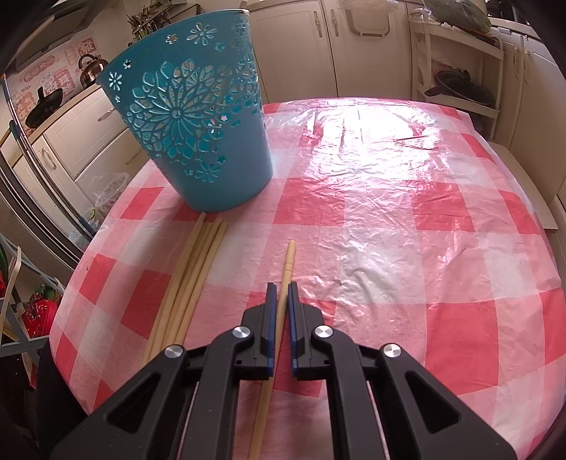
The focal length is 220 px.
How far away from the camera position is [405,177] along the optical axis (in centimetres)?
17.1

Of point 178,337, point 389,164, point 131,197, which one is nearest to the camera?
point 178,337

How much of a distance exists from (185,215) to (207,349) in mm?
164

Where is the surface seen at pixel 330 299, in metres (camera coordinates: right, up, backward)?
(0.028, -0.037, -0.123)

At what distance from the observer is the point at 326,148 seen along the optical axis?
222 mm

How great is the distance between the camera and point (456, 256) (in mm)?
114

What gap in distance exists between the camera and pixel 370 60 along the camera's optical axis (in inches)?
26.43

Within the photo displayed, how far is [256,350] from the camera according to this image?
0.07 metres

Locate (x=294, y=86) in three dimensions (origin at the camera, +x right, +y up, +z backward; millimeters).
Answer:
(55, 756, -900)

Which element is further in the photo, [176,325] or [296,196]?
[296,196]

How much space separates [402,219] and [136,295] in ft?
0.74

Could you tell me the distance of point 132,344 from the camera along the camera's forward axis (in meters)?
0.12

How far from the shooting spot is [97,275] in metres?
0.18

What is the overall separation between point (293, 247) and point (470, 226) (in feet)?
0.47

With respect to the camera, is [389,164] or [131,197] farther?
[131,197]

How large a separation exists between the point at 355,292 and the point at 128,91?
0.20m

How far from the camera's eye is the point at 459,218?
5.15 inches

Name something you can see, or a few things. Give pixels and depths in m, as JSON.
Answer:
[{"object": "red-and-white checked plastic cloth", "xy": [389, 219], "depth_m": 0.148}, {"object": "chopstick", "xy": [288, 262], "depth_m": 0.145}, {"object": "basket", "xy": [191, 117], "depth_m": 0.121}]
